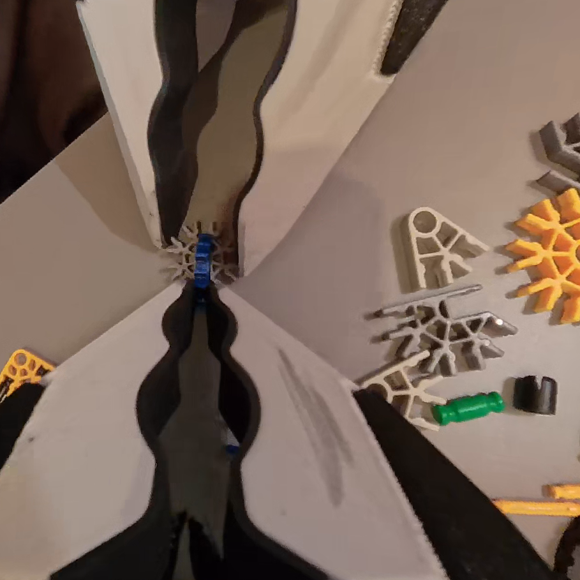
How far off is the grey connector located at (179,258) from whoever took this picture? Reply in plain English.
Its depth is about 15.6cm.

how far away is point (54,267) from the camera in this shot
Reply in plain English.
Point (54,267) sits about 15.1cm away.

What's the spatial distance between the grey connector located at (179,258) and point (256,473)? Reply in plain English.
Around 9.3cm, point to point.

